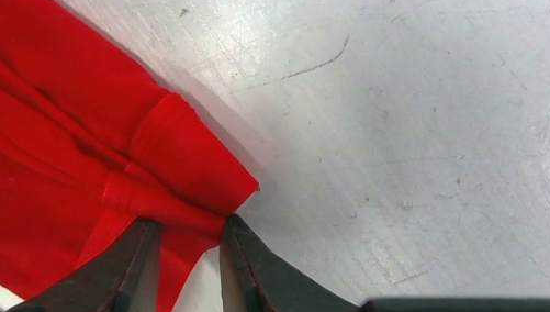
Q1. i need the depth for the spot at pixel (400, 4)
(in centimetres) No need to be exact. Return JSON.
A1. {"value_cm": 12}

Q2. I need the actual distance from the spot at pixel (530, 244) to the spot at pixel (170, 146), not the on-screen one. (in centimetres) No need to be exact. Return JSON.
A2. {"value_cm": 10}

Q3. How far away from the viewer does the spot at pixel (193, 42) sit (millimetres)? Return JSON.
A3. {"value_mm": 129}

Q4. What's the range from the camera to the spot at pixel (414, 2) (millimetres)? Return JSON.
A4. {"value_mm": 117}

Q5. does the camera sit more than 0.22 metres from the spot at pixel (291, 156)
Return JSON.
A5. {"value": false}

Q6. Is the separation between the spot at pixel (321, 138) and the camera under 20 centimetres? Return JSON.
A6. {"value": true}

